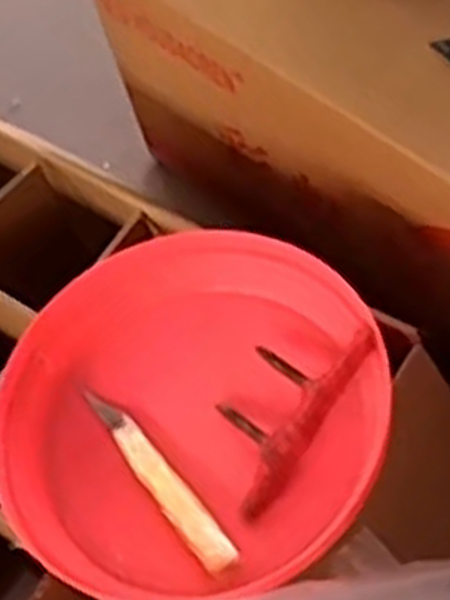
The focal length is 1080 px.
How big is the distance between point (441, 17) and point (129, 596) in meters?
0.423

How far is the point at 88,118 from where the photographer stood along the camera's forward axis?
1.103 m

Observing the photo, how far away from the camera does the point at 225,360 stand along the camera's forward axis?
0.686 m

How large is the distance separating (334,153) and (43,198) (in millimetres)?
229

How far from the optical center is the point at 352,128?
2.326ft

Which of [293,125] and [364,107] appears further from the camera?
[293,125]

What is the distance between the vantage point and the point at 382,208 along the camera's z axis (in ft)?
2.511

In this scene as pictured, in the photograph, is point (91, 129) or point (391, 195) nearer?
point (391, 195)

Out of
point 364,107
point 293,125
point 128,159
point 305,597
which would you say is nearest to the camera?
point 305,597

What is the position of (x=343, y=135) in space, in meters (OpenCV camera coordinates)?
(0.081, -0.112, 0.725)

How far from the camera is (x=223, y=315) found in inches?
27.50

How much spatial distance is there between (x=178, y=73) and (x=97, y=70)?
11.19 inches

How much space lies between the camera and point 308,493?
641 millimetres

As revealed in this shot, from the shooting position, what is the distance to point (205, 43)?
784mm

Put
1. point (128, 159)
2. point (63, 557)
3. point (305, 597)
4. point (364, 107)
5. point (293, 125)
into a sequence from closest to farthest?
point (305, 597), point (63, 557), point (364, 107), point (293, 125), point (128, 159)

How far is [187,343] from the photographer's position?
2.274ft

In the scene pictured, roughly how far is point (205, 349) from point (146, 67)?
312 mm

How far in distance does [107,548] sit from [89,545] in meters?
0.010

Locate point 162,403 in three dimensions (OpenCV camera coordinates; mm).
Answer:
(-38, 63, 682)

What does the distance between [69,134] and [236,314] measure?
0.471 metres

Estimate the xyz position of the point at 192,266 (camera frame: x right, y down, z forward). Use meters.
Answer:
(-0.021, -0.022, 0.703)

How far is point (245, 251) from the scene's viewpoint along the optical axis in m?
0.695

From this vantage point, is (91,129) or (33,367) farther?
(91,129)
